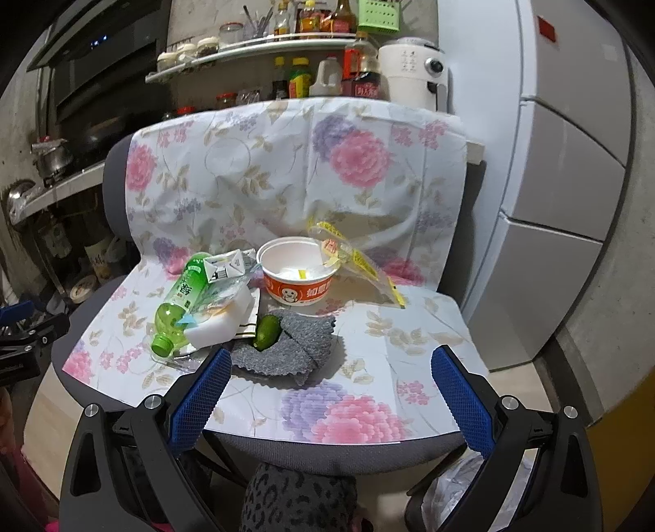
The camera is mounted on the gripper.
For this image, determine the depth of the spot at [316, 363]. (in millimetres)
~295 mm
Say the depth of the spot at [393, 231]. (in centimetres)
~47.4 cm
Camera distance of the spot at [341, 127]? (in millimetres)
~404 mm
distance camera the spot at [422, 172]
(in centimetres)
~41.5 cm
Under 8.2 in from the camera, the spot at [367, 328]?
Nope
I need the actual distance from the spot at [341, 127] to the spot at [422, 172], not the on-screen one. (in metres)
~0.171 m
